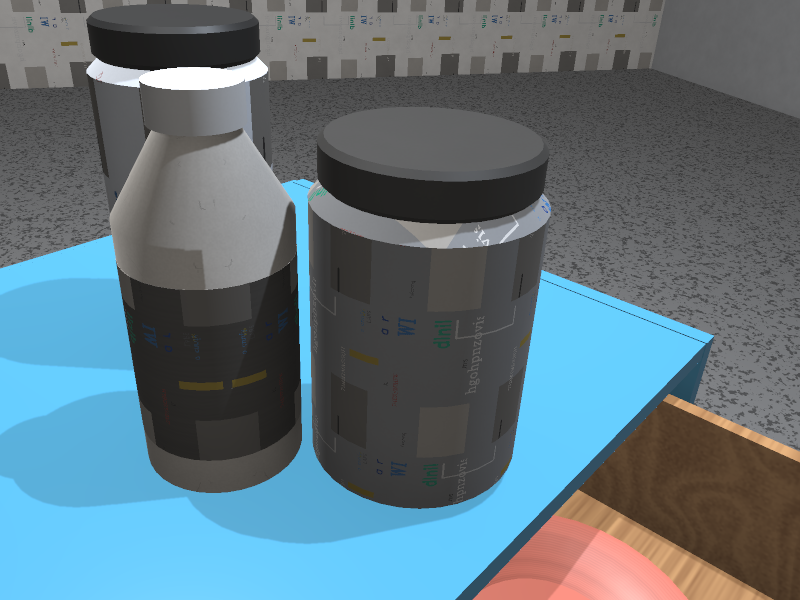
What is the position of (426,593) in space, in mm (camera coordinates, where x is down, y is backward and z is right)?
(90, -220, 8)

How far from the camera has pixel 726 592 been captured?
36.4cm

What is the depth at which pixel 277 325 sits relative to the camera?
0.234m

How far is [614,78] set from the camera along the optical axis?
12.493ft

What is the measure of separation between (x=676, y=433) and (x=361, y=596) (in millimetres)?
214

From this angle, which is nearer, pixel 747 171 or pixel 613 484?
pixel 613 484

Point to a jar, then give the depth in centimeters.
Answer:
(422, 299), 20.2 centimeters

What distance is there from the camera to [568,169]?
2453mm

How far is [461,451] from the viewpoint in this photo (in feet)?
0.764

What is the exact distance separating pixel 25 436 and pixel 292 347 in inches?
4.52

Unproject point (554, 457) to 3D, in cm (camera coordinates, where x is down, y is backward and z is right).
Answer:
(6.1, -27.6, 6.0)

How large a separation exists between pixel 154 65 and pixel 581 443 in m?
0.213

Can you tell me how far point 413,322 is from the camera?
20.6cm

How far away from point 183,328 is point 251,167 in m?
0.053

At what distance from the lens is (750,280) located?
5.799 ft

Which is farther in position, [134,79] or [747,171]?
[747,171]

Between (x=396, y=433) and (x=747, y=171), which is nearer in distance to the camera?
(x=396, y=433)

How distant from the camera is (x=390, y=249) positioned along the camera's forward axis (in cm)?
19.7
